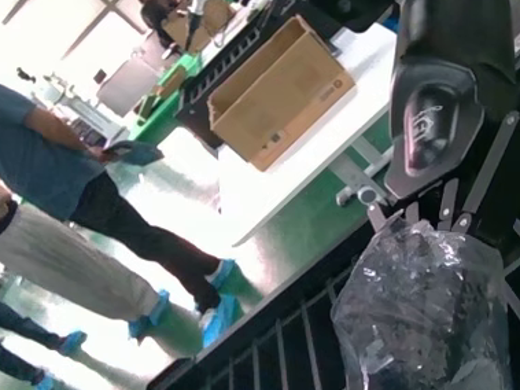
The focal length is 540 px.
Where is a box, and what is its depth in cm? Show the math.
Location: (290, 83)
Opposite edges: (226, 143), (325, 48)
Span in the image = √((325 − 226)² + (143 − 48)²) = 137 px
True span ≈ 29.7 cm
Distance from the camera = focal length × true span / span in the image = 540 × 29.7 / 137 = 117.1 cm
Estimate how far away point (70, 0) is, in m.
5.91
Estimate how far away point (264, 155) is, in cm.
121.4
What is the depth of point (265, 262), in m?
2.49
